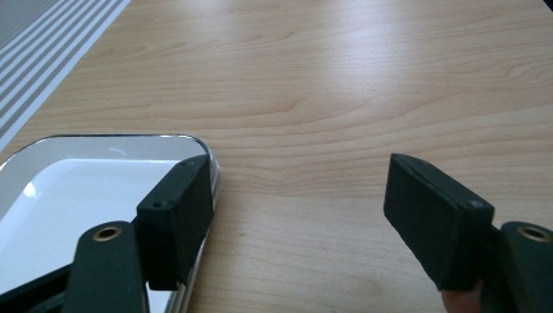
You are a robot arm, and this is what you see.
> Find the depth of the tray @ (72, 189).
1: 19.9 cm 2: 37.4 cm 3: 10.6 cm
1: 19.9 cm
> How far back from the lens is pixel (236, 103)?
1: 2.8 cm 2: 11.3 cm 3: 5.6 cm 4: 22.9 cm
4: 22.9 cm
> Can you estimate how far the tray @ (72, 189) is from pixel (43, 55)?
1: 25.5 cm 2: 49.1 cm
1: 25.5 cm
> Need to know if pixel (320, 215) is further from the camera than pixel (60, 183).
1: No 2: Yes
1: No
> Can you tell how far pixel (43, 55) is from the camera?
1: 20.4 cm 2: 34.8 cm 3: 59.4 cm
2: 34.8 cm
> Pixel (269, 270) further away than pixel (382, 172)?
1: Yes 2: No
2: No
